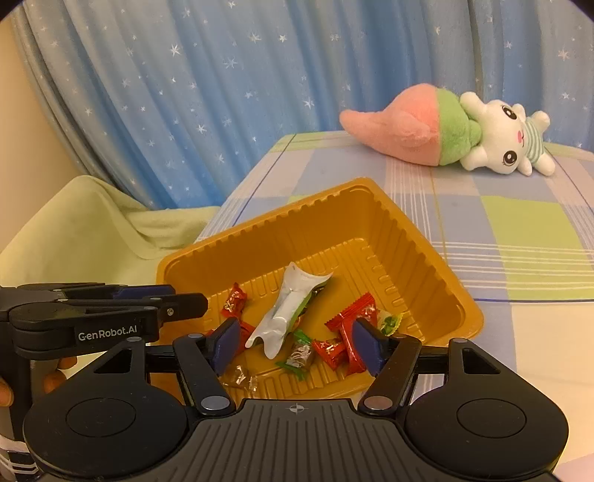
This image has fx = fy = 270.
Operator: Could you check which is nearer to the camera, pixel column 199, row 472 or the pale green cloth-covered seat at column 92, row 229? Return JSON.
Robot: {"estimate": "pixel column 199, row 472"}
Operator: I want to know how far the gold plastic tray at column 281, row 218 is from the camera. (Unit: cm) Return JSON.
Robot: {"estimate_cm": 30.7}
Operator: Of pixel column 214, row 204 and pixel column 211, row 243, which sits deeper in the scene? Return JSON.
Robot: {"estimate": "pixel column 214, row 204"}
Operator: Is pixel column 274, row 274 less than 80 centimeters from the camera? Return JSON.
Robot: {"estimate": true}
Operator: Camera-to-pixel column 75, row 328 range, in cm? Return JSON.
Robot: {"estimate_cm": 9.2}
Operator: What distance is there between the gold plastic tray at column 281, row 218 and the pale green cloth-covered seat at column 92, row 229, in cm? Return JSON.
Robot: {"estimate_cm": 99.3}
Operator: Could you tell me how far apart pixel column 98, row 346 and pixel column 214, row 204 really are, in cm? Return JSON.
Robot: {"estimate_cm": 100.2}
